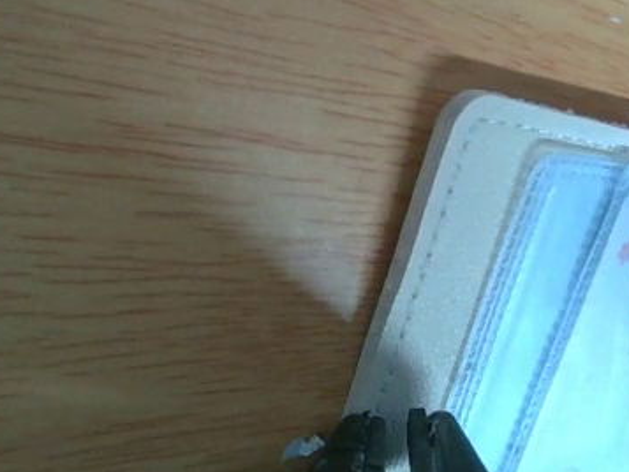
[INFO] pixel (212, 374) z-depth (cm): 8.4
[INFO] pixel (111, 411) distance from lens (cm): 8.0
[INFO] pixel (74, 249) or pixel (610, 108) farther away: pixel (610, 108)
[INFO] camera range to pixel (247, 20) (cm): 7.0
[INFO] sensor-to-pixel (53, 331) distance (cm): 7.3
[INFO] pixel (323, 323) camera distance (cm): 8.9
